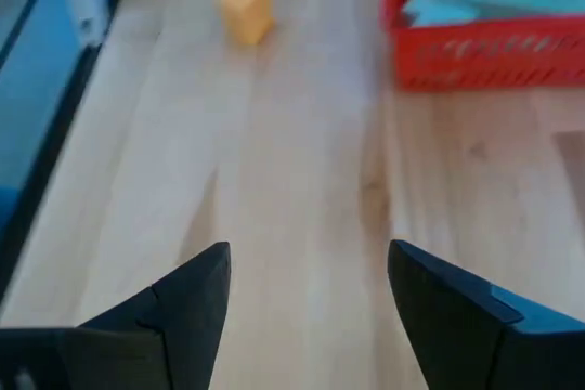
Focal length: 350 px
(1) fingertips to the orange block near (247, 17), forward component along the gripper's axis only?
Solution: 18.1 cm
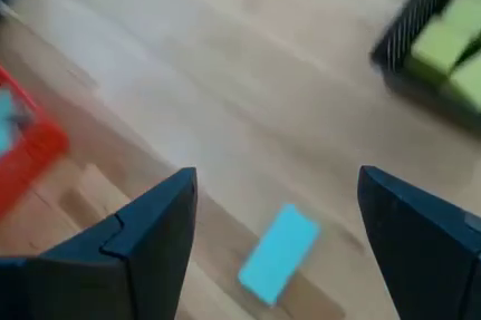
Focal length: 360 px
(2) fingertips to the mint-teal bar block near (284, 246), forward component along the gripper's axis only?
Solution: 10.6 cm
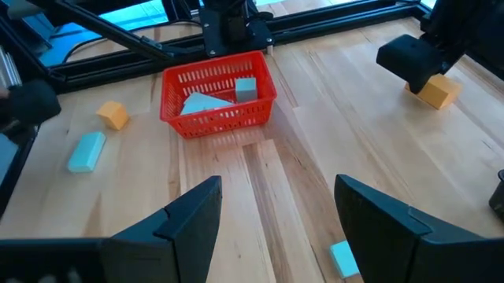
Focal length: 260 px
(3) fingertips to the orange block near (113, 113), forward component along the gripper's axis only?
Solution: 27.9 cm
